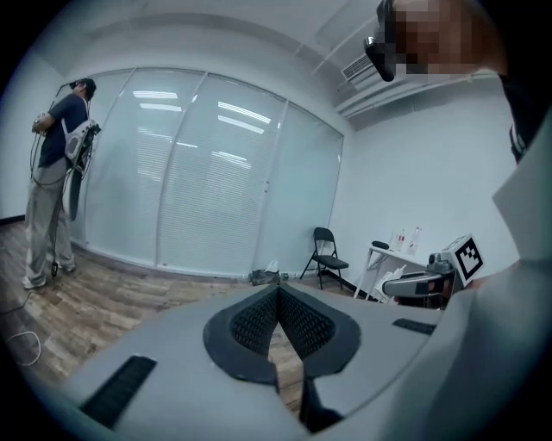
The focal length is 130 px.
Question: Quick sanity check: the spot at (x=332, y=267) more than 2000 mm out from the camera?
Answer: nope

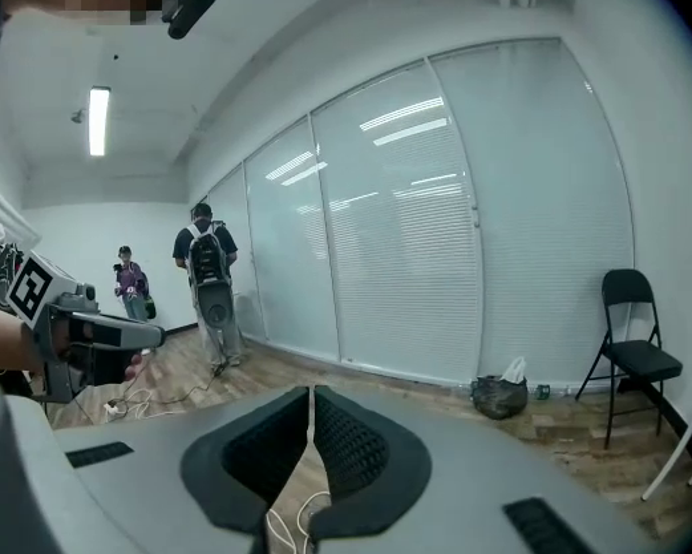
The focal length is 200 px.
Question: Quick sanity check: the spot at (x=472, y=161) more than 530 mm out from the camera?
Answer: yep

